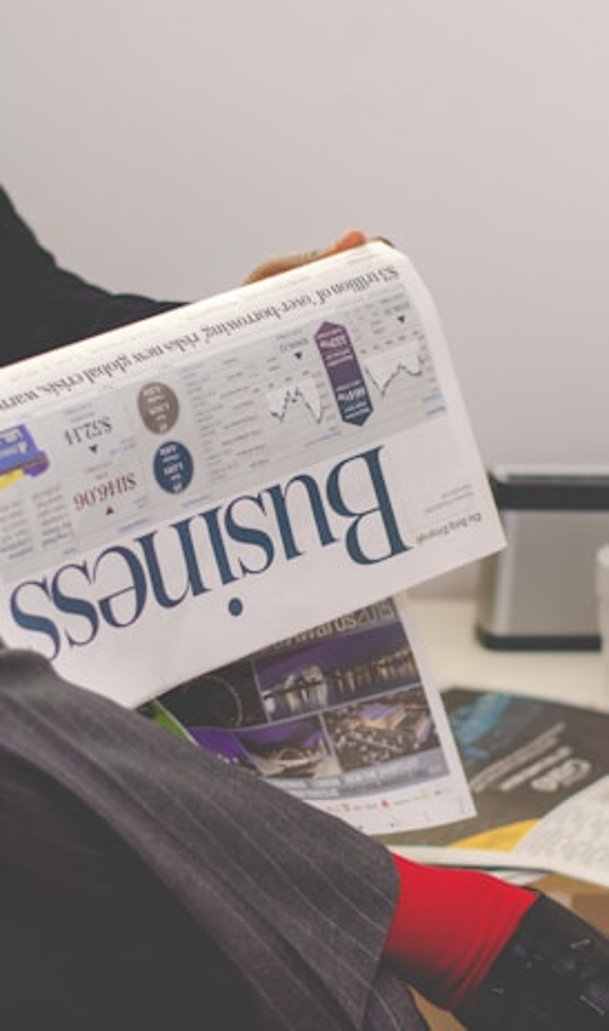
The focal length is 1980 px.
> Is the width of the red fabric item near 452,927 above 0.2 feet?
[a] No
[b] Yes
b
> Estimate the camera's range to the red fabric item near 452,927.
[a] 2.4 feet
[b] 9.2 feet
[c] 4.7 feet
c
